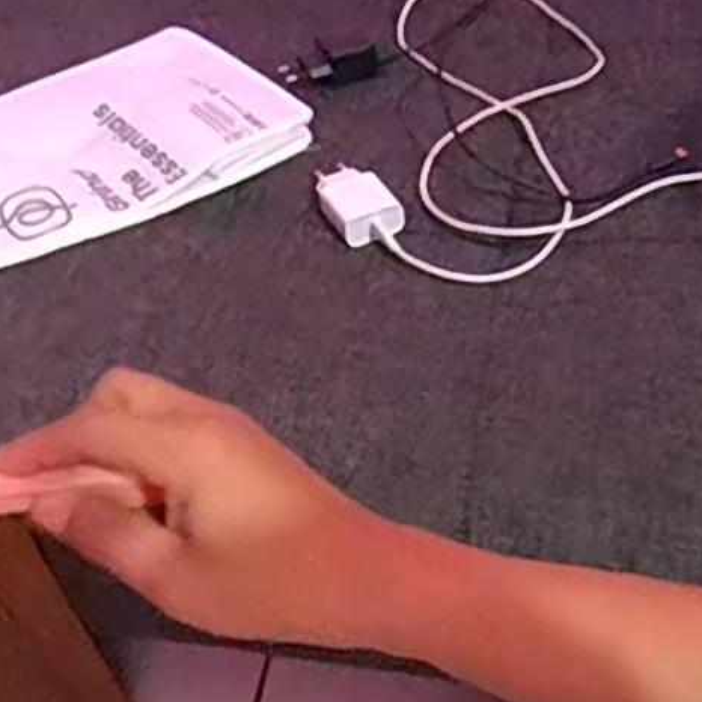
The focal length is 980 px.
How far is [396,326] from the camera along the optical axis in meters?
0.588

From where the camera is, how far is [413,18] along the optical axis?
881mm

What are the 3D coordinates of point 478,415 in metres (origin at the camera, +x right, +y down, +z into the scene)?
(0.070, 0.035, 0.530)

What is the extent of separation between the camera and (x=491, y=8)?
85.9 centimetres

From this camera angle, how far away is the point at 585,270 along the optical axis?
61.1cm

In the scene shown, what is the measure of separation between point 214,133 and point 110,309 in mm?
185

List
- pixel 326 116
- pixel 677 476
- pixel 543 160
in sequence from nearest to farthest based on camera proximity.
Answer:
pixel 677 476 < pixel 543 160 < pixel 326 116

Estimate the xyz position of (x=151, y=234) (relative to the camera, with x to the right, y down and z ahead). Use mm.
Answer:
(-136, -81, 687)

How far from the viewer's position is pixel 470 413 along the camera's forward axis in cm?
53.1

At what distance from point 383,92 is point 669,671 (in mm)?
540

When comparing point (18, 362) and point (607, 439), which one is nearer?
point (607, 439)

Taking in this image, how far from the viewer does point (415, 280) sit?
0.620 metres

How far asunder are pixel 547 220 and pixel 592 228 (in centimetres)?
3.1

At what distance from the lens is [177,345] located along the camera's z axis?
60.5cm

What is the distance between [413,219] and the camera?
2.217ft

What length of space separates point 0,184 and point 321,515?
466mm

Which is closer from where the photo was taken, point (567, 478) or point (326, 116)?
point (567, 478)

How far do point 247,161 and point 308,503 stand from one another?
17.21 inches

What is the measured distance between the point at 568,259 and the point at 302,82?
0.302 m

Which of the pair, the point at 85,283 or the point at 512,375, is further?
the point at 85,283

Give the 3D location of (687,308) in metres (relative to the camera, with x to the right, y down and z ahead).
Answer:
(0.206, -0.026, 0.580)

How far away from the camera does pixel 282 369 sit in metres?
0.576

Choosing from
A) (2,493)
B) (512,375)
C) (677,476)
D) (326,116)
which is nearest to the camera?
(2,493)
